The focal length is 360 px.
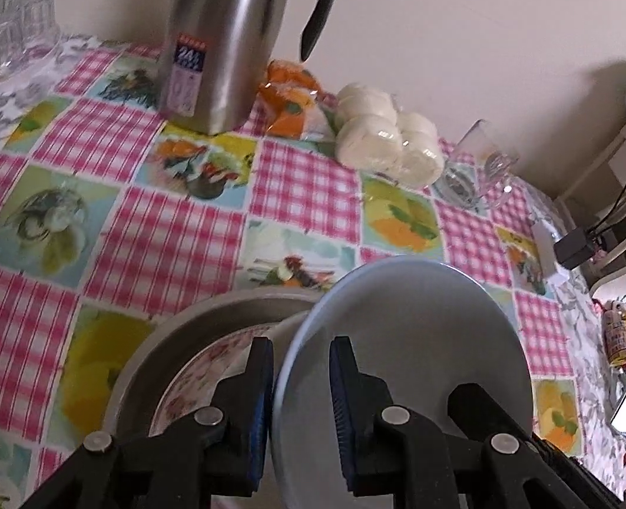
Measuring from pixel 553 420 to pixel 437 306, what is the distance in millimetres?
383

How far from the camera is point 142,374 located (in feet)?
0.598

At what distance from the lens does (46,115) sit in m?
0.315

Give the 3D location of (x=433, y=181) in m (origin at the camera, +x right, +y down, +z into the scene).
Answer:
(0.161, -0.098, 0.459)

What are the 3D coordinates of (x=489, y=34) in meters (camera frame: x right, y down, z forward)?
(0.291, -0.357, 0.459)

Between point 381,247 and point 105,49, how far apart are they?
491 mm

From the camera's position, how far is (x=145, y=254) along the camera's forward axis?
286mm

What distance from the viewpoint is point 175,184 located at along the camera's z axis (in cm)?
33.7

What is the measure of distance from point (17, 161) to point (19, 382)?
22.9 centimetres

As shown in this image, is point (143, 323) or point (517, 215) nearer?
point (143, 323)

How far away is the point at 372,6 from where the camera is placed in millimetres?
440

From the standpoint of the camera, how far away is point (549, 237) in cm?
52.2

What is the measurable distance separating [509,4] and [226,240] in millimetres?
560

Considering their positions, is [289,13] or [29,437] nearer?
[29,437]

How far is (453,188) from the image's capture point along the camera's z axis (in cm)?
49.1

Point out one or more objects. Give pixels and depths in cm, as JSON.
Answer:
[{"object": "orange packet", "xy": [289, 98], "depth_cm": 41.5}, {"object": "floral plate", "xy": [195, 374], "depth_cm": 20.1}, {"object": "steel thermos jug", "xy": [236, 15], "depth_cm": 28.8}, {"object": "grey metal basin", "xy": [183, 339], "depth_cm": 20.4}, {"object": "pale blue bowl", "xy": [413, 351], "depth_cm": 15.0}]

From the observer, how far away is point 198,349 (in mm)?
206

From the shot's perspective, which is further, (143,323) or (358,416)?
(143,323)
